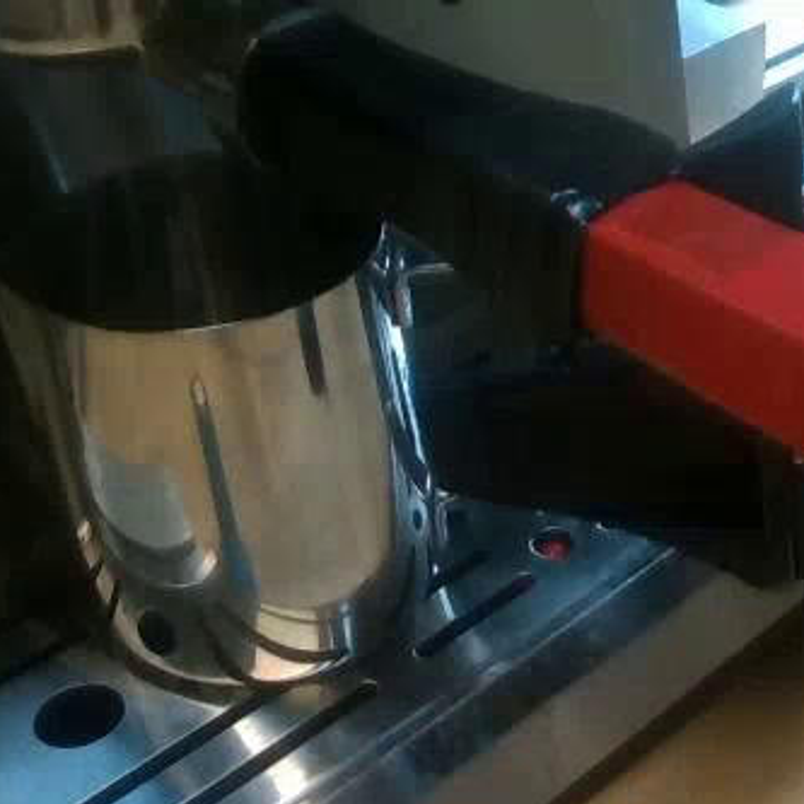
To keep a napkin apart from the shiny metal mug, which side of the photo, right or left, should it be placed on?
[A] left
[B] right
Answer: B
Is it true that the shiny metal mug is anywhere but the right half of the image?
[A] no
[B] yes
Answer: B
